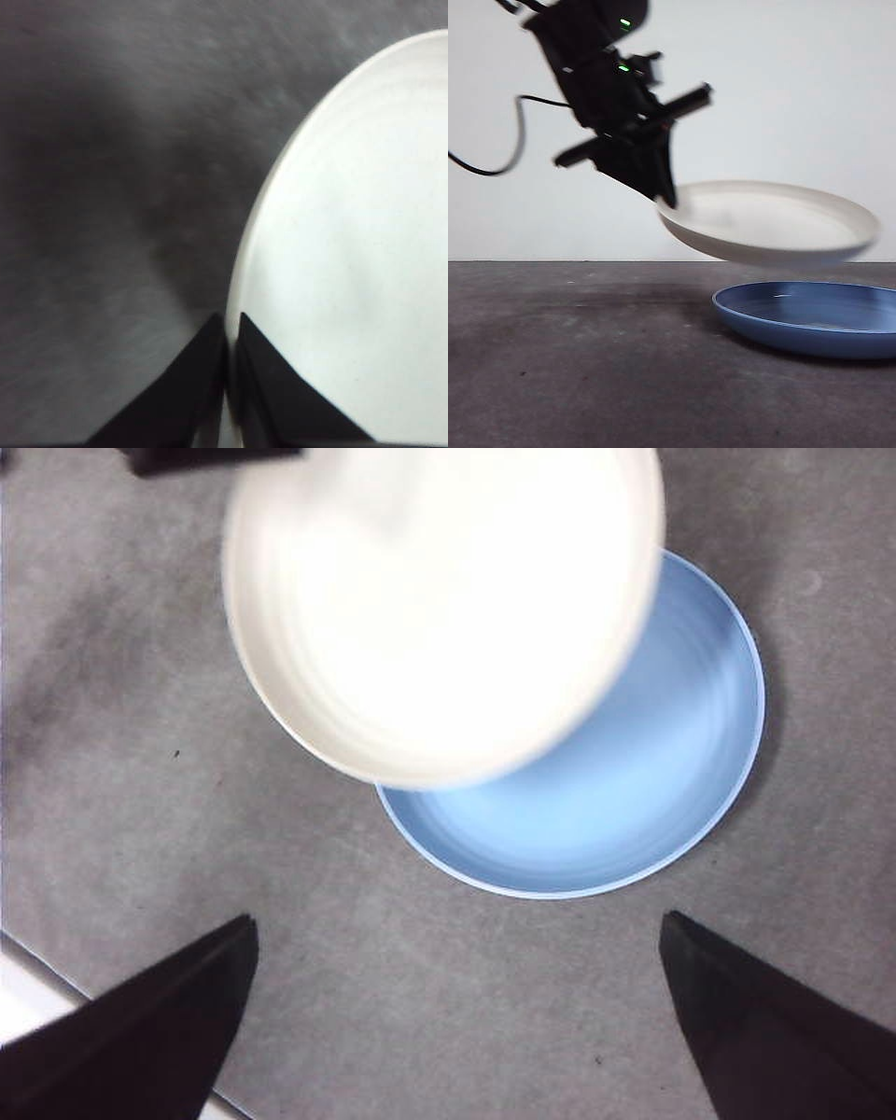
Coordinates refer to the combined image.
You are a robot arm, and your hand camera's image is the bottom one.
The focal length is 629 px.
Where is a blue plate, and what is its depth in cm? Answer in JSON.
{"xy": [631, 777], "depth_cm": 31.7}
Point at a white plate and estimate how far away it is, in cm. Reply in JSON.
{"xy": [442, 610], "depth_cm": 27.6}
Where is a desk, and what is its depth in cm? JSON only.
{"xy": [462, 1008], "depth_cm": 31.0}
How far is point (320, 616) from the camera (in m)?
0.291
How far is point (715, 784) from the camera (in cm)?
29.3
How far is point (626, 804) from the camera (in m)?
0.314
